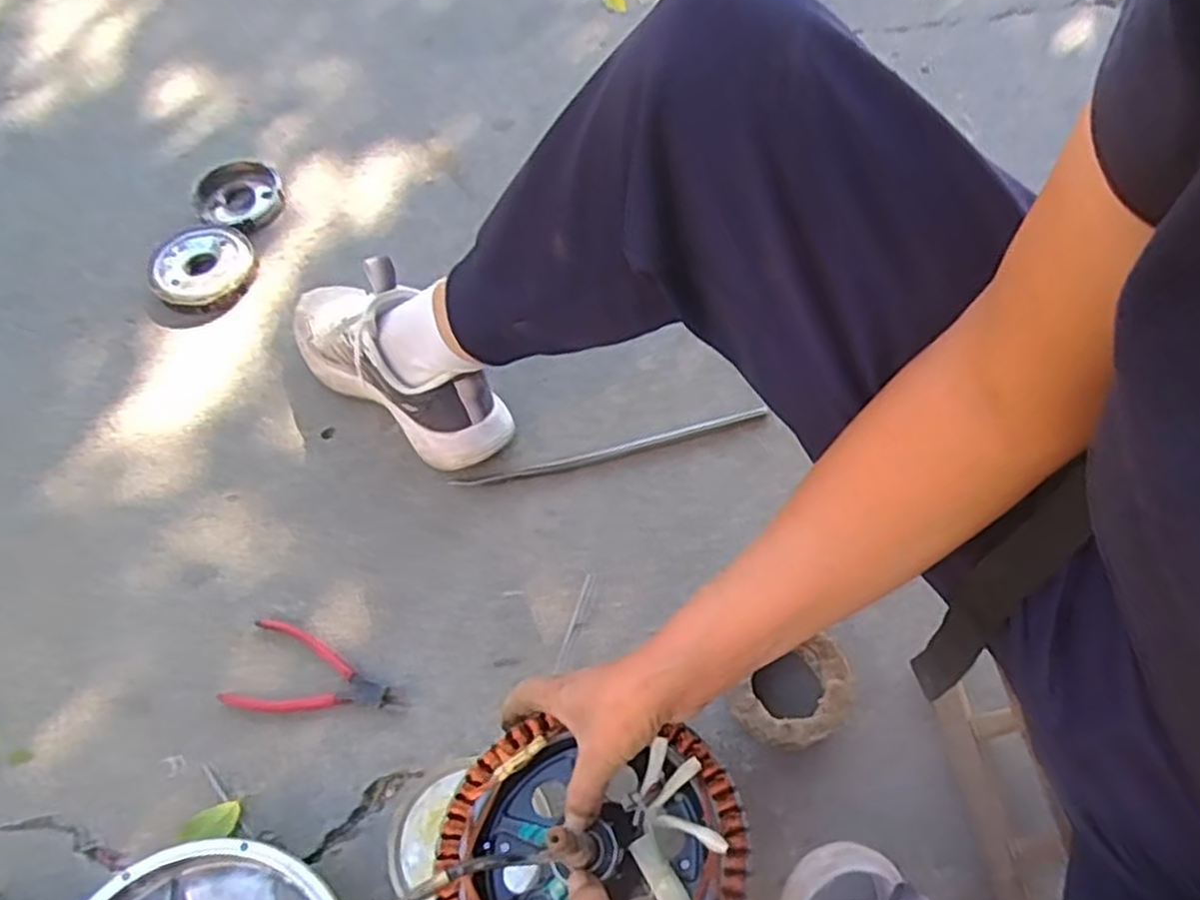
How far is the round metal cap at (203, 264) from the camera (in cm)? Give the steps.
Edges: (149, 268), (257, 268)
Physical size parallel to the image plane ≈ 11.4 cm
Size in pixels = 257 - 149 = 108 px
Focal length ≈ 780 px
Distance from the camera = focal length · physical size / size in pixels = 780 · 11.4 / 108 = 82.3 cm
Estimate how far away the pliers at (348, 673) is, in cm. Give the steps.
Edges: (255, 625), (395, 697)
Physical size parallel to the image plane ≈ 13.1 cm
Size in pixels = √((395 - 255)² + (697 - 625)²) = 157 px
Distance from the camera = focal length · physical size / size in pixels = 780 · 13.1 / 157 = 65.1 cm
